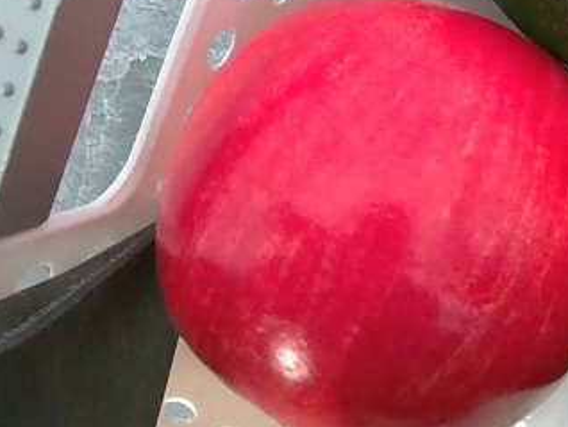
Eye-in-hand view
Question: What's the camera depth reading for the point at (215, 63)? A rough figure will do. Don't use digits.
Answer: one hundred thirty millimetres

Question: Looking at this photo, what's the depth of the point at (238, 9)? A rough figure will do. Don't use digits.
Answer: one hundred twenty-nine millimetres

Question: Quick one: the point at (150, 247) or the point at (238, 279), which is farther out from the camera?
Answer: the point at (150, 247)

Question: From this vantage point, how far off is the point at (484, 120)? A rough figure will do. Don't use digits.
Answer: ninety-seven millimetres

Question: Measure the straight-line distance from the point at (238, 279) to the point at (238, 9). A rough figure will do. Don't use digits.
Answer: fifty-three millimetres

Question: Tell me how far into the scene the point at (386, 331) sits, measured from the camera. A rough figure will do. Don't use digits.
Answer: ninety-eight millimetres

Question: Find the distance between the point at (333, 195) and the camera. A rough figure will do. Don't use digits.
Answer: ninety-eight millimetres

